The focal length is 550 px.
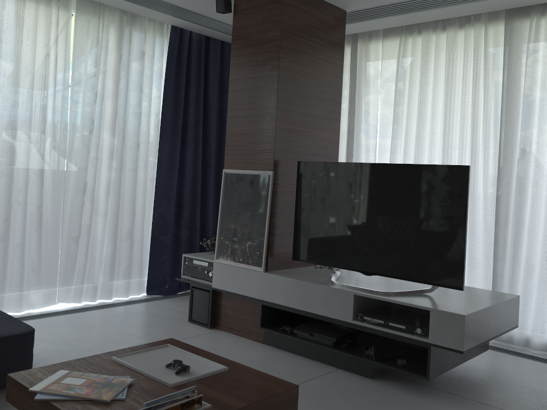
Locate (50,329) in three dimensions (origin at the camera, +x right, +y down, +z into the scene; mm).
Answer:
(-1573, 879, 3926)

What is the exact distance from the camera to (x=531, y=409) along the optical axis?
3.05 meters

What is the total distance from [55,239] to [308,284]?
219cm

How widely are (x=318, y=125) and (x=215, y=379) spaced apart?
244 cm

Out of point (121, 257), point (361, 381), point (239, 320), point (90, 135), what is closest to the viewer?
point (361, 381)

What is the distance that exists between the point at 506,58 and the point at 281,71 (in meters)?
1.81

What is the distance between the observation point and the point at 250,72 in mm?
4004

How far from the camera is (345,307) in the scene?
3.39 m

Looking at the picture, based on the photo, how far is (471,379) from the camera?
3452 millimetres

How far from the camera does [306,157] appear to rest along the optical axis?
4129 mm

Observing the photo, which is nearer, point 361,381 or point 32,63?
point 361,381

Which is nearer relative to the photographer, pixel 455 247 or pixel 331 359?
pixel 455 247

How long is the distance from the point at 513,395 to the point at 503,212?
5.01 feet

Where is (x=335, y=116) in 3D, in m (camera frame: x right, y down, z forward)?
(0.50, -0.71, 4.37)

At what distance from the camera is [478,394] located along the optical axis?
322cm

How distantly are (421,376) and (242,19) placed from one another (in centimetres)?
273

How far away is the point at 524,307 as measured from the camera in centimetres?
417

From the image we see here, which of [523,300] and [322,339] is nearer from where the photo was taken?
[322,339]

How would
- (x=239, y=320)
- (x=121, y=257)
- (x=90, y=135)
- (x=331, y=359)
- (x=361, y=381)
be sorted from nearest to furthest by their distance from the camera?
(x=361, y=381) < (x=331, y=359) < (x=239, y=320) < (x=90, y=135) < (x=121, y=257)

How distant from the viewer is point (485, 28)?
433cm

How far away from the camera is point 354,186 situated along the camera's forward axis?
3.59 meters

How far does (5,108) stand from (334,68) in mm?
2551

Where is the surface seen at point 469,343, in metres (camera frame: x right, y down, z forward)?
(1.03, 0.72, 2.97)
